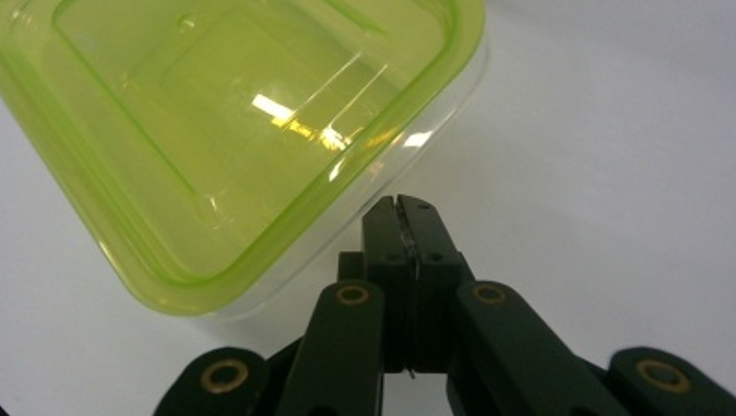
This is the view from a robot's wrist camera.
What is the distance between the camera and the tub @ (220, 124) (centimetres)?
17.4 cm

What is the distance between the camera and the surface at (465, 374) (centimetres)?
7.1 cm

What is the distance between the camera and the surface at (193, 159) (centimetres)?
17.2 cm

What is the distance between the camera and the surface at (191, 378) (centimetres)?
5.5 cm

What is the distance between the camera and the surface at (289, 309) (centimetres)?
14.2 cm

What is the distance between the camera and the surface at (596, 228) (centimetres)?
13.4 cm

